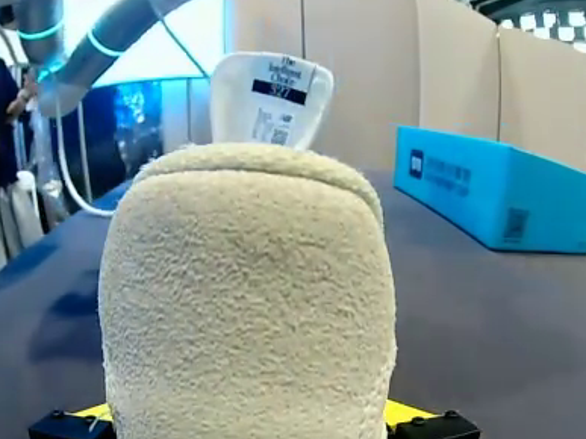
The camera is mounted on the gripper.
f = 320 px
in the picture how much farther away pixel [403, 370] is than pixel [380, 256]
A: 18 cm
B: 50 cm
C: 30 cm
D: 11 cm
D
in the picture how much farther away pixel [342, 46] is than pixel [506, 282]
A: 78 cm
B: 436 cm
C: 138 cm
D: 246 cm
C
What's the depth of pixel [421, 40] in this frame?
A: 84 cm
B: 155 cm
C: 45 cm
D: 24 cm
B
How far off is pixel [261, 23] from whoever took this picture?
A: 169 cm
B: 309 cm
A
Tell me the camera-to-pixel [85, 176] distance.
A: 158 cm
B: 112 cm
A
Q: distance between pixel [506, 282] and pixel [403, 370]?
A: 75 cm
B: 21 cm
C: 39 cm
B
